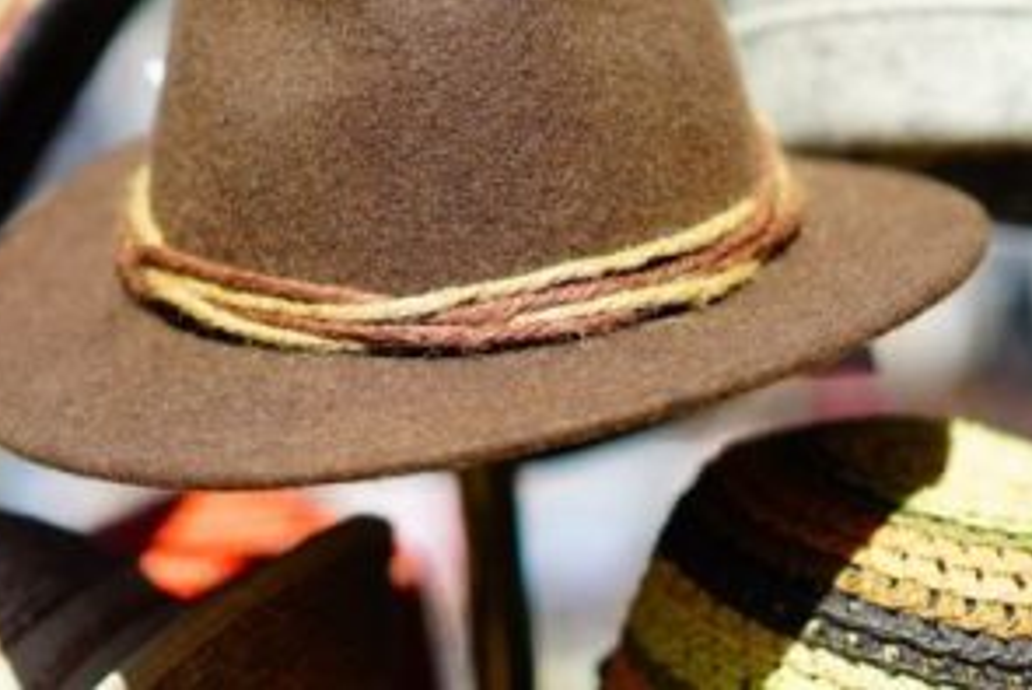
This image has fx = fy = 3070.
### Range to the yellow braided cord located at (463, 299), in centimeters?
85.4

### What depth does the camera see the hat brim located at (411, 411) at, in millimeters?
831

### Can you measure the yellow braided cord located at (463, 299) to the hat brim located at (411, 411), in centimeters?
4.0

